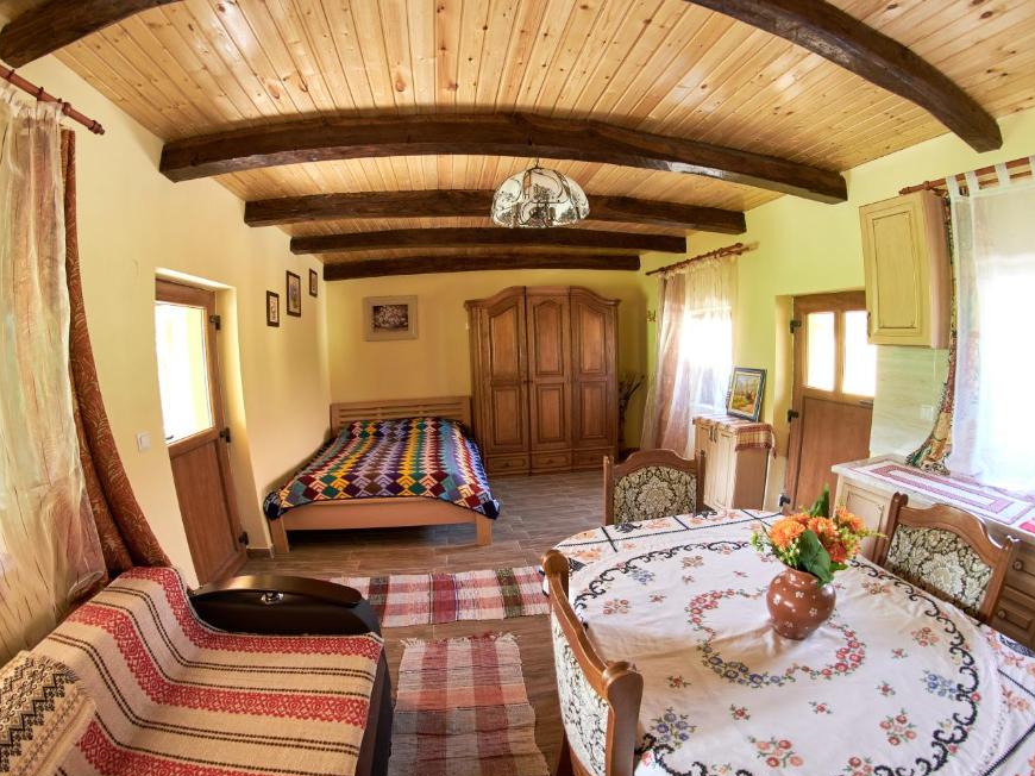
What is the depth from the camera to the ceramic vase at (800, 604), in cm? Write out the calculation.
Opposite edges: (793, 569), (793, 640)
True size across the view ≈ 16.9 cm
Size in pixels = 640 − 569 = 71 px
Focal length ≈ 480 px
Depth = focal length × true size / size in pixels = 480 × 16.9 / 71 = 114.3 cm
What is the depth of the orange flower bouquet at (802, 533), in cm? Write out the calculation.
Opposite edges: (828, 489), (765, 554)
True size across the view ≈ 21.7 cm
Size in pixels = √((828 − 765)² + (554 − 489)²) = 91 px
Depth = focal length × true size / size in pixels = 480 × 21.7 / 91 = 114.5 cm
